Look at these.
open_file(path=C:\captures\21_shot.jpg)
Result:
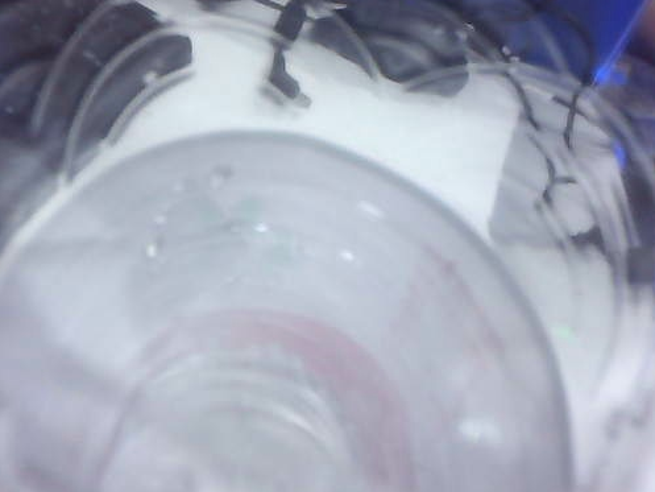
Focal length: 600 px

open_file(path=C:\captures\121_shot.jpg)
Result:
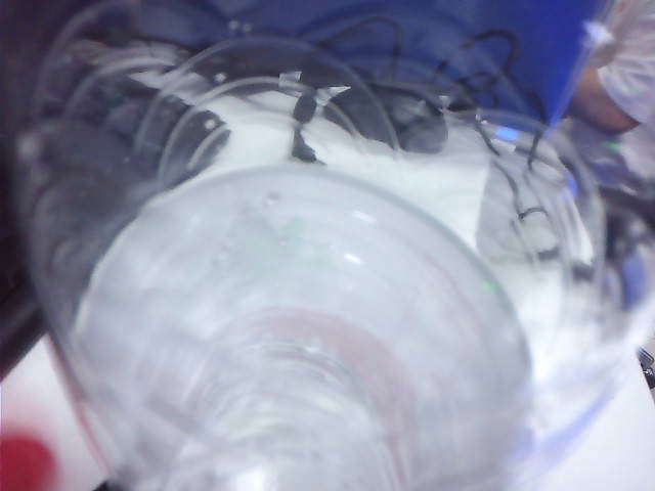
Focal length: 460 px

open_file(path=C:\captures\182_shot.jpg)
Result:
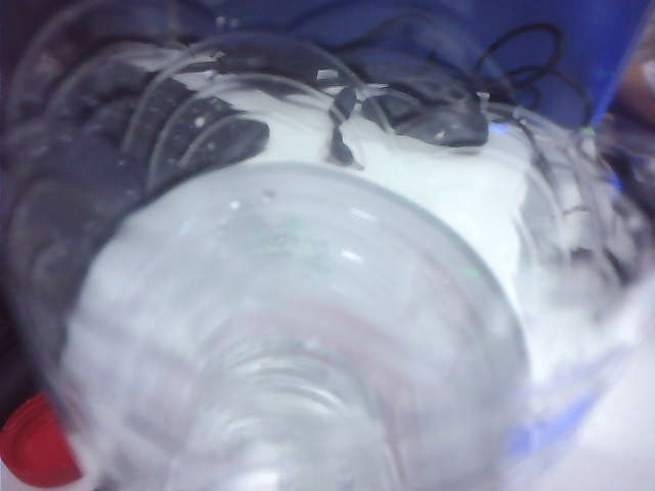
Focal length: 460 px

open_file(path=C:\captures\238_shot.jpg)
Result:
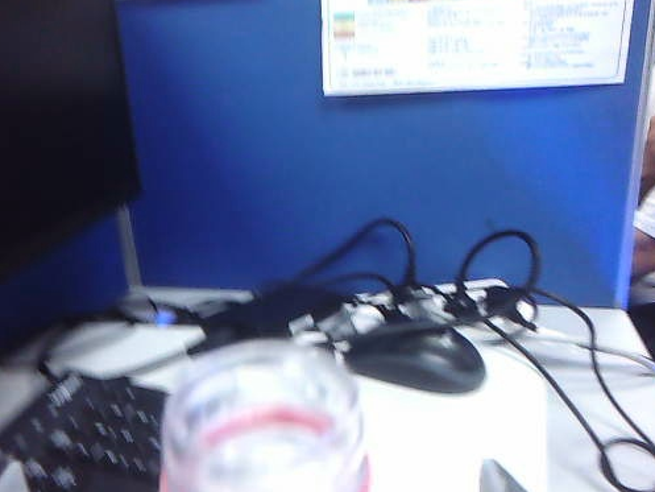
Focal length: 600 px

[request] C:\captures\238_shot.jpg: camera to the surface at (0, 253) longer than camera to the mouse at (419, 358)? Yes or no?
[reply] no
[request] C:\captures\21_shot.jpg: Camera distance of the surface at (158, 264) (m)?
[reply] 0.230 m
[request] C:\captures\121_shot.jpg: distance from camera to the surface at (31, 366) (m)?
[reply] 0.178 m
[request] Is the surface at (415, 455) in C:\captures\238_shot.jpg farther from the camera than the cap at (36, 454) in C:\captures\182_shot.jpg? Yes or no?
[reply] yes
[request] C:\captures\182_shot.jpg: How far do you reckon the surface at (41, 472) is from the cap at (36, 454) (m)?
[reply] 0.006 m
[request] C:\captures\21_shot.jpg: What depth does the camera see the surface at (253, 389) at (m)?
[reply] 0.208 m
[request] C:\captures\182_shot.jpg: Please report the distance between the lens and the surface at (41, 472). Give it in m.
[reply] 0.147 m
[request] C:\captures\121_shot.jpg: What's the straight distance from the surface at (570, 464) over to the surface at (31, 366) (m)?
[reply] 0.259 m
